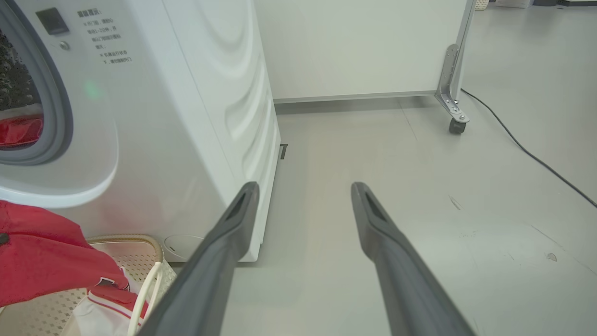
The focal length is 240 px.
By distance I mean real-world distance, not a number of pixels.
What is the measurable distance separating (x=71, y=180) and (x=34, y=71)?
0.17m

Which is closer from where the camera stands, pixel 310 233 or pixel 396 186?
pixel 310 233

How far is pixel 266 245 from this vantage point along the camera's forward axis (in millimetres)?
519

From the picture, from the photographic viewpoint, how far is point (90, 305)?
13.83 inches

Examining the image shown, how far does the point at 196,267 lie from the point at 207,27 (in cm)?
35.2

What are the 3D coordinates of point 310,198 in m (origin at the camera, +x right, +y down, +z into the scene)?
(0.029, 0.078, 0.618)

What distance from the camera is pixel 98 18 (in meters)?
0.19

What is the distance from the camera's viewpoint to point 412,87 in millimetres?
833

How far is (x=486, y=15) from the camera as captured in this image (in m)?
1.94

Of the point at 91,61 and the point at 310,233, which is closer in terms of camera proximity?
the point at 91,61

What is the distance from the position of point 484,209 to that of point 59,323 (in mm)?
914

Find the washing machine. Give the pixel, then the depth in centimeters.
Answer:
(205, 114), 29.9 centimeters

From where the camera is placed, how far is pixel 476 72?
1.10m

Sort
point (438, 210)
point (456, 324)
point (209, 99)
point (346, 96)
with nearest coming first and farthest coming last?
point (456, 324) → point (209, 99) → point (438, 210) → point (346, 96)

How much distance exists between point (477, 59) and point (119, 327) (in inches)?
66.83

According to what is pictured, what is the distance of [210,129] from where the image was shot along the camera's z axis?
31.0cm

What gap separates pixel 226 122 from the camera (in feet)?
1.20

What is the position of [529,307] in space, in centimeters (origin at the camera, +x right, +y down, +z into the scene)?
(39.5, 23.7, 37.1)
